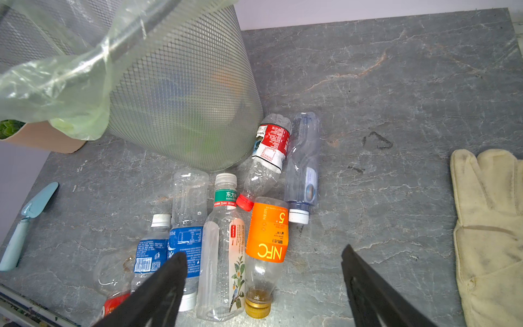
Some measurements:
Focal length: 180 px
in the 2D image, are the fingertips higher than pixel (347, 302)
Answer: Yes.
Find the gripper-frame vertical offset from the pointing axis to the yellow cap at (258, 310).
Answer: The gripper should go 214 millimetres down.
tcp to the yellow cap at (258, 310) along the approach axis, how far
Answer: I'd say 81 millimetres.
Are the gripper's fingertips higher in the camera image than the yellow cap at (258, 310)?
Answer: Yes.
